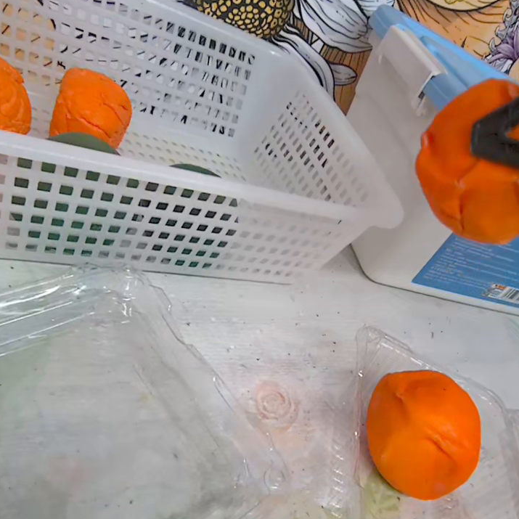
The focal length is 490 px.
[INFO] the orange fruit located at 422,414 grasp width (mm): 72
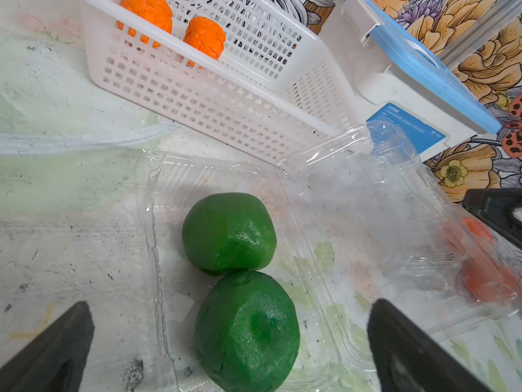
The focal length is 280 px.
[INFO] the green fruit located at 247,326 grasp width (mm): 71
